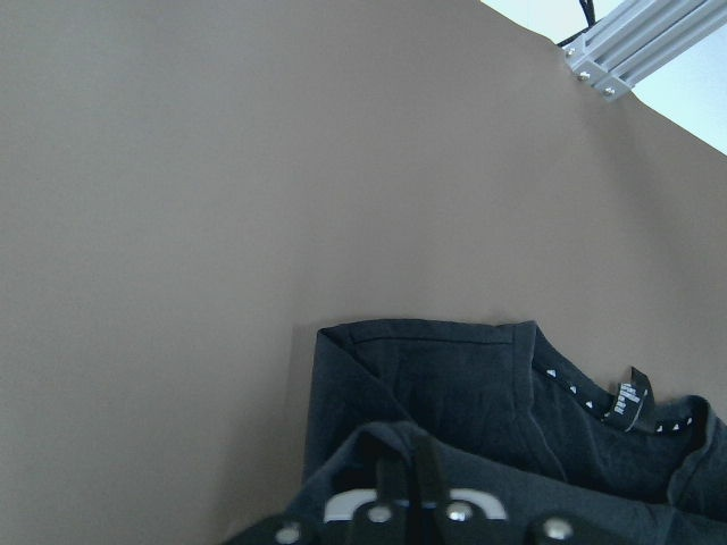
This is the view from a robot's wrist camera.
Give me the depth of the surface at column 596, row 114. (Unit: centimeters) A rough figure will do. Depth: 52cm.
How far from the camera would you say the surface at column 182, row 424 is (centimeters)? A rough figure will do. Maybe 25cm.
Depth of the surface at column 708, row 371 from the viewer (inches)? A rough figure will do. I'd say 18in.
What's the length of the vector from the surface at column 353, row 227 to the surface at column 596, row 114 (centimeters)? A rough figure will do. It's about 32cm.
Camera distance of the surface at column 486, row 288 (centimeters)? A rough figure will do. About 37cm.
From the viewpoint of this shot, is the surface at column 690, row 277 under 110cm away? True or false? true
